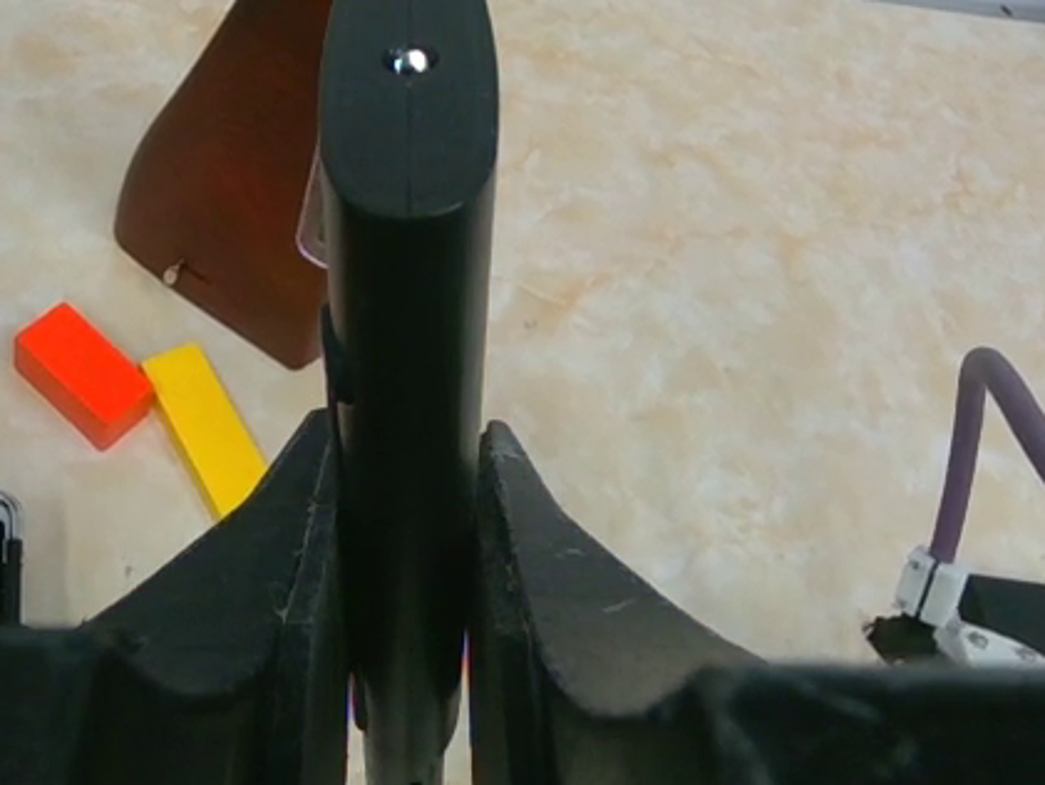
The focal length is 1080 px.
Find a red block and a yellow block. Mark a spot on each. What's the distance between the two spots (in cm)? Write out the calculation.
Red block: at (78, 371), depth ~ 40.2 cm
Yellow block: at (194, 406), depth ~ 42.2 cm
Difference across the image ~ 4.3 cm
Depth difference = 42.2 - 40.2 = 2.0 cm
Straight-line distance = sqrt(difference across the image**2 + depth difference**2) = sqrt(4.3**2 + 2.0**2) = 4.7 cm
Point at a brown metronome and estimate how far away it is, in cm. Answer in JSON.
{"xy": [217, 222], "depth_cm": 42.1}
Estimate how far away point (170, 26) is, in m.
0.543
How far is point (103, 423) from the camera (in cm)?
39.8
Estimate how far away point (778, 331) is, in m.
0.556
